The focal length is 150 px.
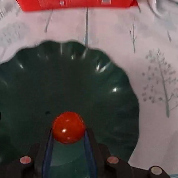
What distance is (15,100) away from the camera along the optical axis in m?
0.21

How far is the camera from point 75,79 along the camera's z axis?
22.2 centimetres

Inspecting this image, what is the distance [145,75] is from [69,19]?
0.20 metres

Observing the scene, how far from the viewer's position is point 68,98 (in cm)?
21.0

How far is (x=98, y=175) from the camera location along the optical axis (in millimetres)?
64

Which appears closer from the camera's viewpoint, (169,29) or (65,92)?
(65,92)

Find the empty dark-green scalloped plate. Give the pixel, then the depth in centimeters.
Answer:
(98, 82), 21.5 centimeters

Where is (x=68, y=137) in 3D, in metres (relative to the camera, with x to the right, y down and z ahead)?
(-0.015, 0.037, 0.107)

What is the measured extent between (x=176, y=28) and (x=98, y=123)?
1.000ft

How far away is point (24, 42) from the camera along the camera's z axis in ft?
0.88

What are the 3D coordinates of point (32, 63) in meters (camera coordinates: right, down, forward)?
(-0.092, -0.043, 0.228)

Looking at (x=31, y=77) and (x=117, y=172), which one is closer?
(x=117, y=172)

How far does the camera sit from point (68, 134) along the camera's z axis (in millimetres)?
107

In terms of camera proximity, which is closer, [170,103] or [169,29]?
[170,103]

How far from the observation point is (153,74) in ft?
0.78

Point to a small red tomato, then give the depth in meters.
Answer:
(68,127), 0.108 meters

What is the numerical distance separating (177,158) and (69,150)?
16.9cm

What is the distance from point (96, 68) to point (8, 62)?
0.481ft

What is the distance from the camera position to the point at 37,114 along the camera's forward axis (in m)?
0.20
